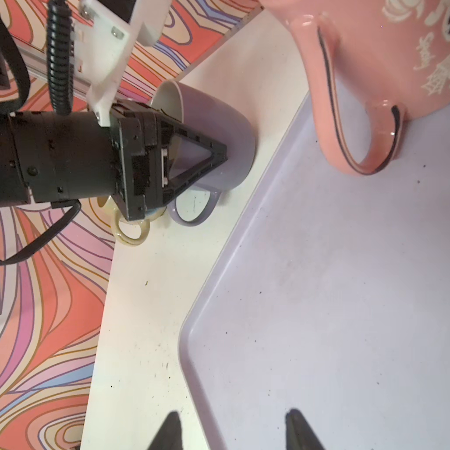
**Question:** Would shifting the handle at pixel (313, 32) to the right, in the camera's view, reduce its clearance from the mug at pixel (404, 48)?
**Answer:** Yes

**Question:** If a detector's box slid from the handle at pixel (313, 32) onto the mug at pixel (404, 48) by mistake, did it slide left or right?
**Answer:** Right

